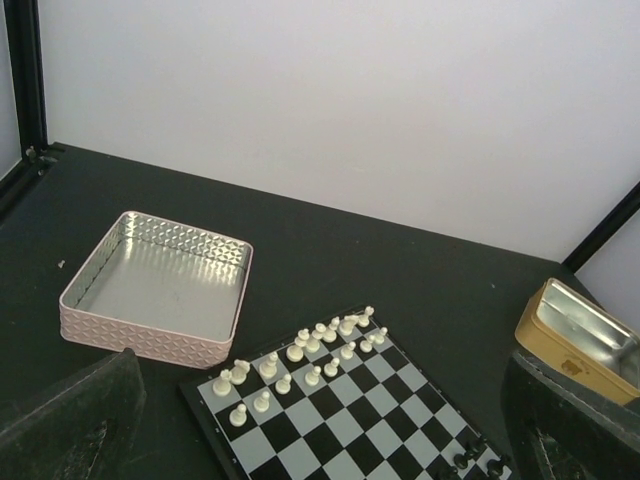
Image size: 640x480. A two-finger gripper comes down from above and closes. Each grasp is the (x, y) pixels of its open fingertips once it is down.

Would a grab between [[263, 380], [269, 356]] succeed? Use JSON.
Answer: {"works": true}

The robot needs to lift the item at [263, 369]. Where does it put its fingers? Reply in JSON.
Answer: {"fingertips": [[258, 355], [275, 380]]}

